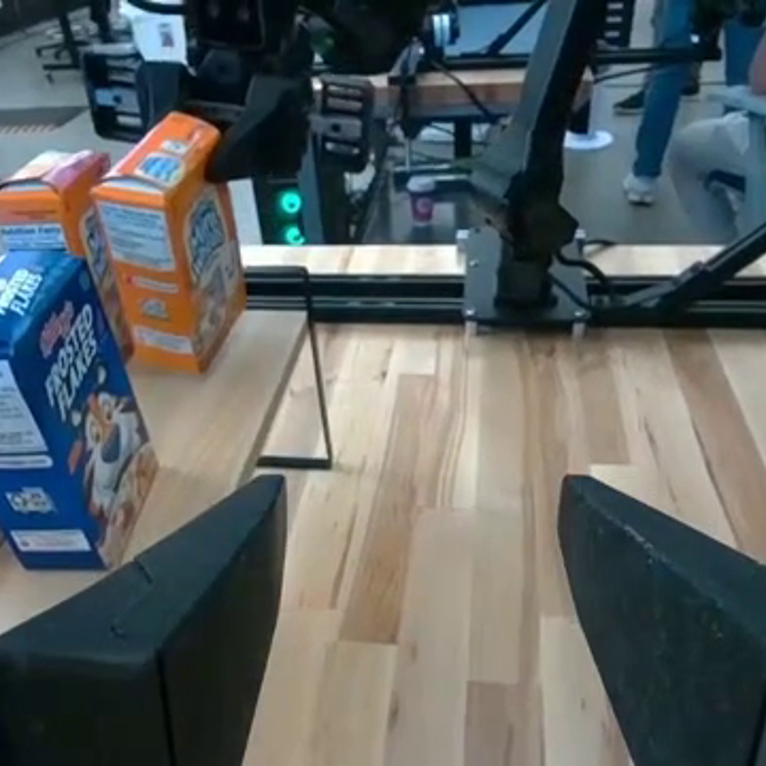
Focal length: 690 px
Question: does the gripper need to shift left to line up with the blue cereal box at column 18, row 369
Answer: yes

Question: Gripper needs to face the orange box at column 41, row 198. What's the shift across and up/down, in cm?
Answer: 18.4 left; 2.6 up

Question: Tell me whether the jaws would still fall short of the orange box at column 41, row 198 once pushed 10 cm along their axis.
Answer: yes

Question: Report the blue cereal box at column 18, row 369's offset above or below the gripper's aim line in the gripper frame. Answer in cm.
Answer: 2.1 down

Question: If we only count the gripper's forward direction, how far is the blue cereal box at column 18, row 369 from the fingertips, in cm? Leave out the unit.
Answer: 13.3

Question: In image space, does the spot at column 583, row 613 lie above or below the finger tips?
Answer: below

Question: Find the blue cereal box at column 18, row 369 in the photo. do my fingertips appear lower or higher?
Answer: lower

